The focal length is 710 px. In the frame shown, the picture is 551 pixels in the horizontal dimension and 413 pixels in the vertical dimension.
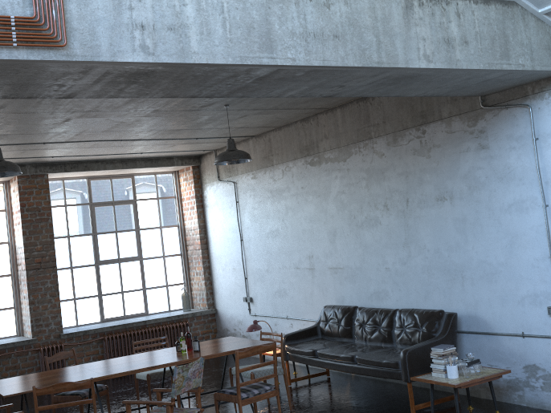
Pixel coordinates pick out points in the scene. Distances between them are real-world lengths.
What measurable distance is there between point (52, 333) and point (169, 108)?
18.2ft

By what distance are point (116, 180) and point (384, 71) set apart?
355 inches

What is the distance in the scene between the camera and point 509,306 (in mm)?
8070

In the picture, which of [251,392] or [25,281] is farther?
[25,281]

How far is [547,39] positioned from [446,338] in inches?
137

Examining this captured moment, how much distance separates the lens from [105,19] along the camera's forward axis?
4.65 metres

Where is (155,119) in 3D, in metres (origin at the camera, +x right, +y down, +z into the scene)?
(-1.64, -1.19, 9.62)

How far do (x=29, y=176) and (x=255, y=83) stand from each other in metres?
7.80

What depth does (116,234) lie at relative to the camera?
45.8 feet

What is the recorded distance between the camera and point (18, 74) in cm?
467

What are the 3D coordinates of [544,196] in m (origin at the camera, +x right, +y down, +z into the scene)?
(2.76, -0.11, 7.57)

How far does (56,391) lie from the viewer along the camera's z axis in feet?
21.9

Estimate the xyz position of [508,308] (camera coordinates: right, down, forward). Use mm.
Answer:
(2555, 1121, 8095)

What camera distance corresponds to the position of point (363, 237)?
10.1 metres

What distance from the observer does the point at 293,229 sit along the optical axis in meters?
11.5

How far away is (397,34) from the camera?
237 inches

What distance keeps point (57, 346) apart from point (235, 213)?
3.93 m

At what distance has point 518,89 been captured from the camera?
7.72 m

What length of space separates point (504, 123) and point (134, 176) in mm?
8334

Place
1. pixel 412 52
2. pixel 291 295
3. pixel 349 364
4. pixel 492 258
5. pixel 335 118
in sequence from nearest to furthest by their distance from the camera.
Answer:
pixel 412 52 < pixel 492 258 < pixel 349 364 < pixel 335 118 < pixel 291 295

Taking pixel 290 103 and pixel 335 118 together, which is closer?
pixel 290 103

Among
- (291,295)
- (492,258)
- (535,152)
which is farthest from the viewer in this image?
(291,295)

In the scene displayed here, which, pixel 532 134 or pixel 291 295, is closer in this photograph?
pixel 532 134
